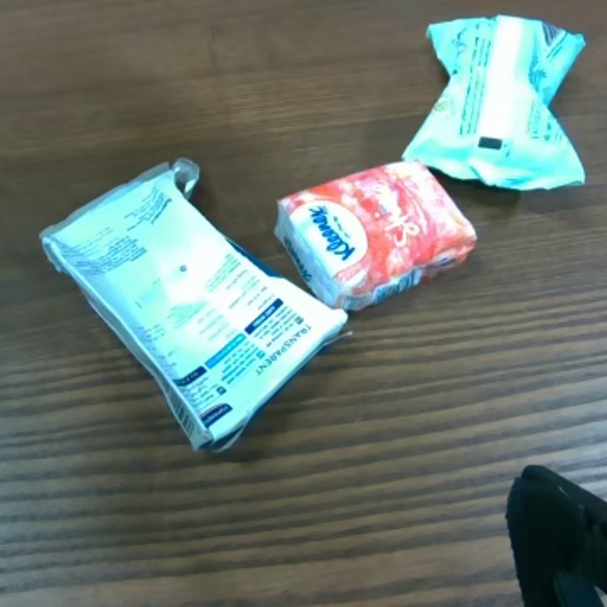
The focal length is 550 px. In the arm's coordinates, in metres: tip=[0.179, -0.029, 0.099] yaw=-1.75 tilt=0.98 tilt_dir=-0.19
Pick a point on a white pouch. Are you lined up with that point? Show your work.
White pouch: at (221, 327)
Going straight down, the gripper lands at: (225, 560)
Error right in the image ≈ -0.002 m
Error up in the image ≈ 0.080 m
Image right, in the arm's axes = (cos(yaw), sin(yaw)) = (cos(-1.75), sin(-1.75)) = (-0.178, -0.984)
Image up, in the arm's axes = (-sin(yaw), cos(yaw)) = (0.984, -0.178)
Move = error right × image right + error up × image up = -0.002 × (-0.178, -0.984) + 0.080 × (0.984, -0.178) = (0.079, -0.012) m
Goal = tip + move = (0.179, -0.029) + (0.079, -0.012) = (0.258, -0.041) m
Distance to move = √(0.079² + (-0.012)²) = 0.080 m
Lined up (within 0.02 m)? 0.080 ≥ 0.02, so no
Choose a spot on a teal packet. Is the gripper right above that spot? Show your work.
Teal packet: at (491, 137)
Going straight down, the gripper lands at: (225, 560)
Error right in the image ≈ 0.130 m
Error up in the image ≈ 0.188 m
Image right, in the arm's axes = (cos(yaw), sin(yaw)) = (cos(-1.75), sin(-1.75)) = (-0.178, -0.984)
Image up, in the arm's axes = (-sin(yaw), cos(yaw)) = (0.984, -0.178)
Move = error right × image right + error up × image up = 0.130 × (-0.178, -0.984) + 0.188 × (0.984, -0.178) = (0.162, -0.161) m
Goal = tip + move = (0.179, -0.029) + (0.162, -0.161) = (0.341, -0.190) m
Distance to move = √(0.162² + (-0.161)²) = 0.228 m
Lined up (within 0.02 m)? 0.228 ≥ 0.02, so no
